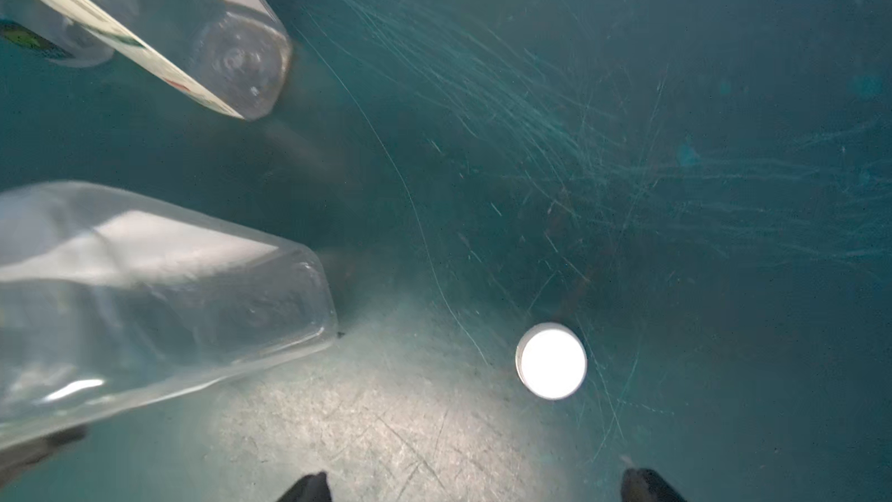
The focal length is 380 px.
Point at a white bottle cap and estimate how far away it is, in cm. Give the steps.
Position in the image: (550, 356)
Edges: (525, 384), (577, 338)
Span in pixels = √((577 − 525)² + (384 − 338)²) = 69 px
Physical span ≈ 3.9 cm
Depth = focal length × physical span / span in pixels = 380 × 3.9 / 69 = 21.5 cm
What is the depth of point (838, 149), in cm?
23.6
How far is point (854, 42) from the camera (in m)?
0.24
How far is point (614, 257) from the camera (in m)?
0.23
